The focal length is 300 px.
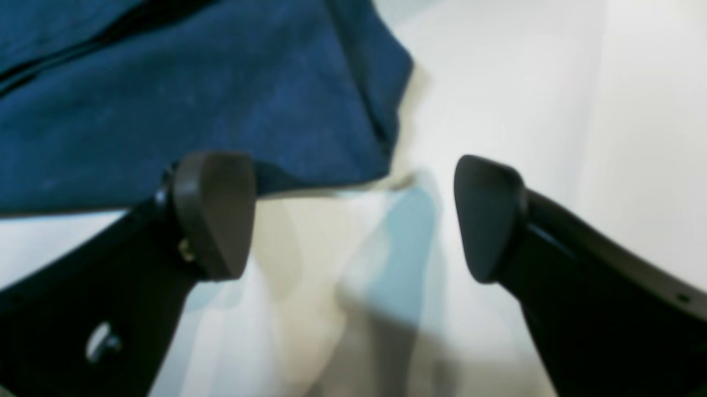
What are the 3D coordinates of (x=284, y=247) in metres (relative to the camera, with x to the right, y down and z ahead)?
(-0.029, 0.020, 0.125)

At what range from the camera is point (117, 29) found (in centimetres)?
12.1

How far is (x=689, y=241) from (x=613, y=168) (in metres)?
0.05

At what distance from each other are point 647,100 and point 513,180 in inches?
5.72

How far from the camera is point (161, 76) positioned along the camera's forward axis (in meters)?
0.12

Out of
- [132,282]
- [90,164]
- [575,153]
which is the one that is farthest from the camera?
[575,153]

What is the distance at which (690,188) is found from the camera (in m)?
0.15

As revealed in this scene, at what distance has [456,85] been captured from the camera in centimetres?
13.9

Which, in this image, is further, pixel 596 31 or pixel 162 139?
pixel 596 31

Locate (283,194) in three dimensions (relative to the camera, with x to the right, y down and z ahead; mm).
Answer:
(-29, -2, 126)

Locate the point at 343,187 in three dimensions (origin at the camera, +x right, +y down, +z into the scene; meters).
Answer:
(-0.004, -0.005, 0.129)

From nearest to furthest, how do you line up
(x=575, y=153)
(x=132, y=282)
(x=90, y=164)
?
(x=132, y=282)
(x=90, y=164)
(x=575, y=153)

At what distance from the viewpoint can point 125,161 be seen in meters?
0.10

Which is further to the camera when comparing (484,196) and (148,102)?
(148,102)

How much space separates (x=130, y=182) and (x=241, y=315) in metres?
0.06

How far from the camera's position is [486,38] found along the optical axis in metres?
0.14

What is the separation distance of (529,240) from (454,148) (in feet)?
0.26

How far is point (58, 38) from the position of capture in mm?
118

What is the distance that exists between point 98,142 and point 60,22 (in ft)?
0.22

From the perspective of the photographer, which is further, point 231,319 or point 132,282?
point 231,319

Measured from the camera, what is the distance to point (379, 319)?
126 mm

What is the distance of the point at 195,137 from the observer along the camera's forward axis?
0.352 feet

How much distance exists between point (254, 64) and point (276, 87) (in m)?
0.01
